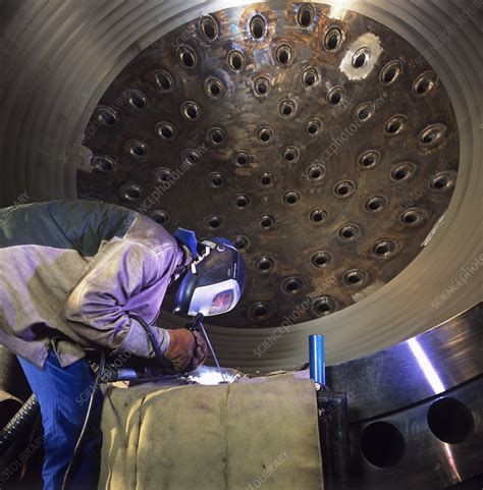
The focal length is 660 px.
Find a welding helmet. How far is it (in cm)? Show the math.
Location: (210, 276)
Opposite edges: (205, 316), (215, 237)
Span in pixels = sqrt((215 - 205)**2 + (316 - 237)**2) = 80 px
True span ~ 32.2 cm
Distance from the camera = focal length * true span / span in pixels = 660 * 32.2 / 80 = 265.7 cm
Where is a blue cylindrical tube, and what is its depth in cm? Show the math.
Location: (317, 359)
Opposite edges: (315, 335), (319, 383)
Span in pixels = sqrt((319 - 315)**2 + (383 - 335)**2) = 48 px
True span ~ 16.9 cm
Distance from the camera = focal length * true span / span in pixels = 660 * 16.9 / 48 = 232.4 cm
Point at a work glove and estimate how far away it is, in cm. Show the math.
Location: (185, 350)
Opposite edges: (181, 329), (189, 371)
Span in pixels = sqrt((189 - 181)**2 + (371 - 329)**2) = 43 px
True span ~ 15.6 cm
Distance from the camera = focal length * true span / span in pixels = 660 * 15.6 / 43 = 239.4 cm
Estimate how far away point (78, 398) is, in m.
2.180
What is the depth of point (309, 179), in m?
3.598
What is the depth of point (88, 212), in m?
2.310
